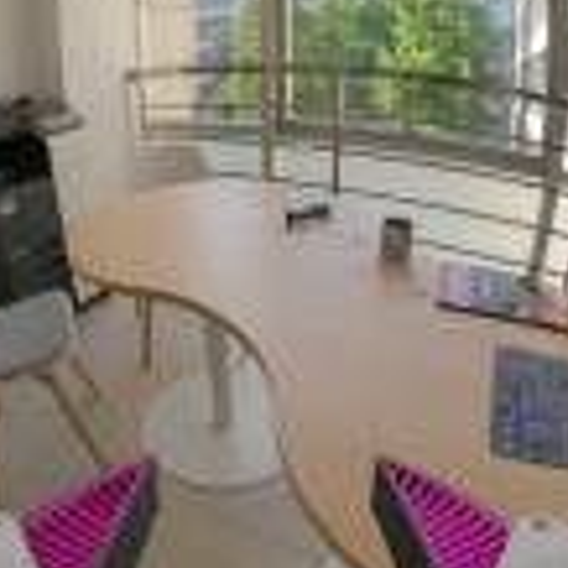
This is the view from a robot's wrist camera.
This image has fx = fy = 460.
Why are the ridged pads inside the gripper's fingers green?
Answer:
They're not green; they're magenta.
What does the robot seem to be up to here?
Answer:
Possibly picking up or tidying tabletop items
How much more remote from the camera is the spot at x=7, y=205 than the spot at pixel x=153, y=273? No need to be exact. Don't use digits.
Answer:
Seventy centimetres.
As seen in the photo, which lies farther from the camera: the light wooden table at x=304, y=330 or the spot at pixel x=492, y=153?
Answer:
The spot at pixel x=492, y=153.
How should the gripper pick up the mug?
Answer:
Grip it gently around its sides and keep it upright in case there is liquid inside.
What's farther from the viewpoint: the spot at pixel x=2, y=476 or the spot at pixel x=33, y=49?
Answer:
The spot at pixel x=33, y=49.
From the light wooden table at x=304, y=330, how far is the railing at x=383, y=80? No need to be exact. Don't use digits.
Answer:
One hundred eighty-two centimetres.
